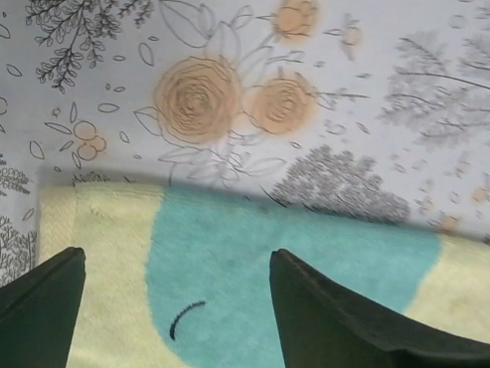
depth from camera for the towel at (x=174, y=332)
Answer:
Roughly 0.245 m.
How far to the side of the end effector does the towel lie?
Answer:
Left: 0.003 m.
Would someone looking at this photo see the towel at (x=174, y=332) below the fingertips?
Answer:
Yes.
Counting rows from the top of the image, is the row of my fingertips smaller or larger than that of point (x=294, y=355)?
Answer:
Smaller.
